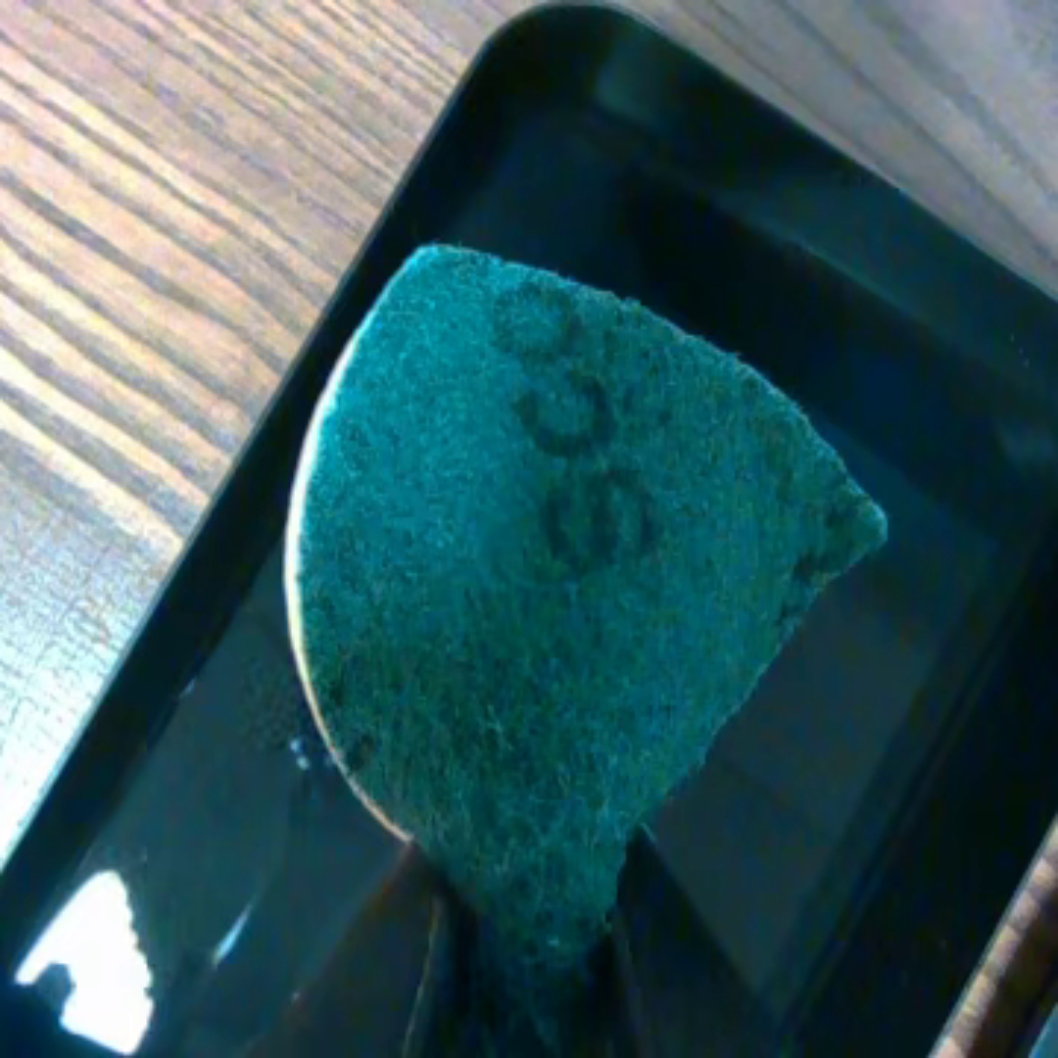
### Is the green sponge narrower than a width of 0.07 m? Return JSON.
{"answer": true}

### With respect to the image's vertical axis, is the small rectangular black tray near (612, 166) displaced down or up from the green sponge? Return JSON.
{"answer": "up"}

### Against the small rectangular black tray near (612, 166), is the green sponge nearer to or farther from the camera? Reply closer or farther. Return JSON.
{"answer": "closer"}

